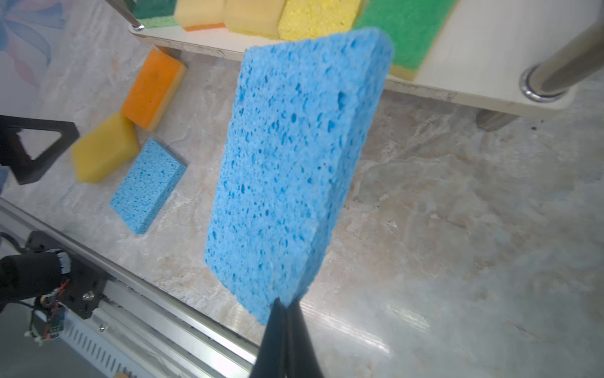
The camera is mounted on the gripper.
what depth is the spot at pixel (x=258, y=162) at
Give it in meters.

0.101

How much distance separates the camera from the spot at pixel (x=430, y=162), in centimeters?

23.9

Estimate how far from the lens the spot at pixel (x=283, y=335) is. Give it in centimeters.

7.0

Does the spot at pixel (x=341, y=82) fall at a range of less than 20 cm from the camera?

yes

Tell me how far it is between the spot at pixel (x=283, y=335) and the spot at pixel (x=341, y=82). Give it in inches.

3.2

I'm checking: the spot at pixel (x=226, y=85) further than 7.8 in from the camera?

yes

